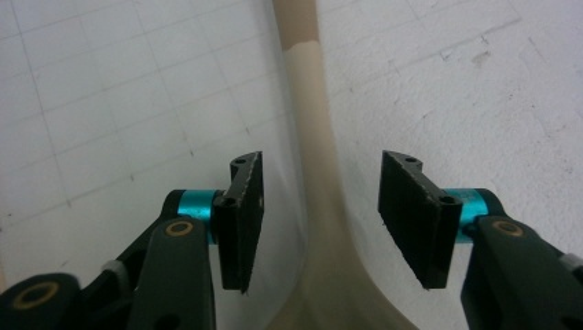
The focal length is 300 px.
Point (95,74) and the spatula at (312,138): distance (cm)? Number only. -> 9.4
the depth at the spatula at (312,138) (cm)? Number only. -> 12.2
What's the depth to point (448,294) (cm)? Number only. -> 10.9
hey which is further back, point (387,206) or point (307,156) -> point (307,156)
